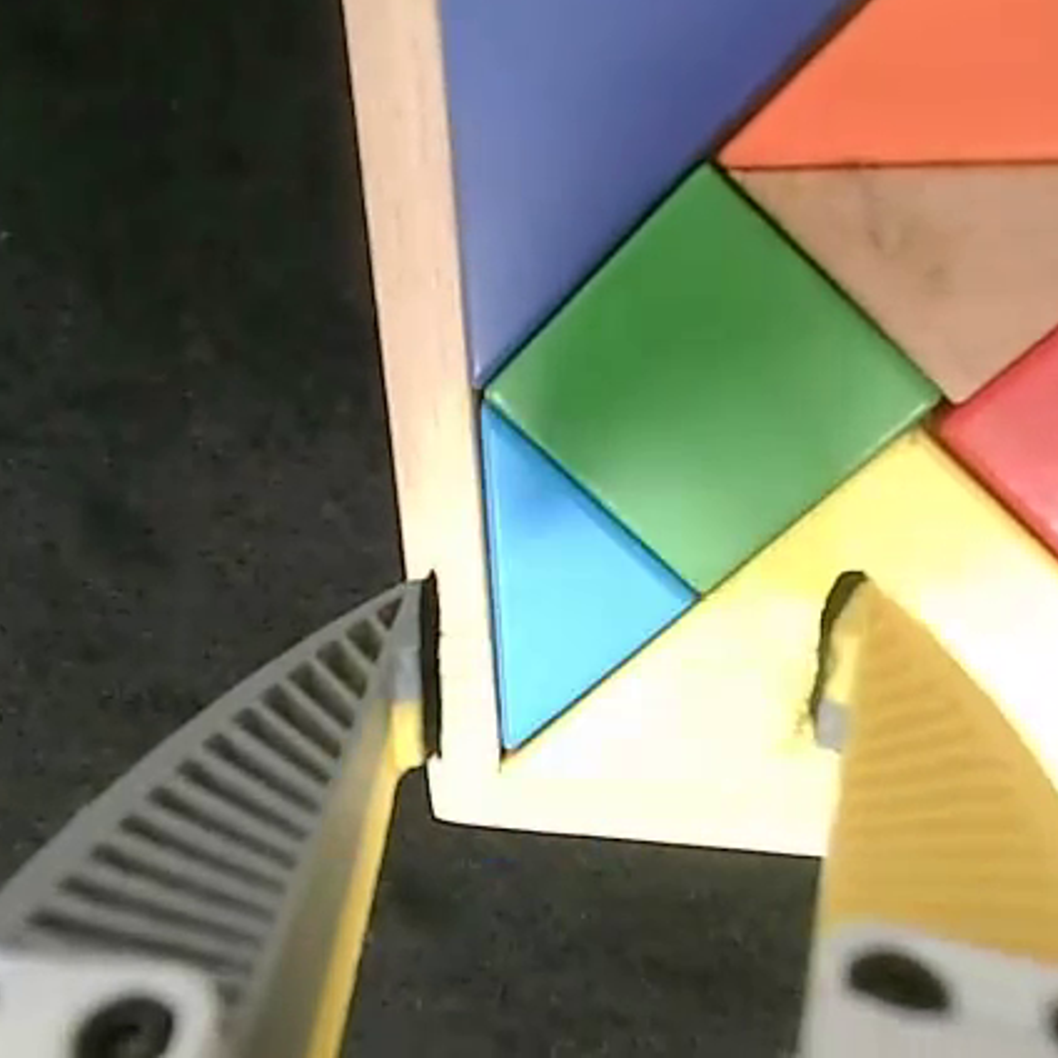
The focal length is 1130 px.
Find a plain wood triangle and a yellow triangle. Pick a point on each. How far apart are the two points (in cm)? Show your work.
Plain wood triangle: pixel (984, 245), depth ≈ 11.6 cm
Yellow triangle: pixel (772, 737), depth ≈ 14.4 cm
Gap in the image plane ≈ 5.9 cm
Depth gap = 14.4 - 11.6 = 2.8 cm
Total distance = √(gap in the image plane² + depth gap²) = √(5.9² + 2.8²) = 6.5 cm
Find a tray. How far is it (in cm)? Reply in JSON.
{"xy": [383, 233], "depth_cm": 12.9}
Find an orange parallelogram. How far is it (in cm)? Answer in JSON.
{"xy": [1046, 23], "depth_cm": 10.8}
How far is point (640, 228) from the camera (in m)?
0.121
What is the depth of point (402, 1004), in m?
0.184
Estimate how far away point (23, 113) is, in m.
0.138
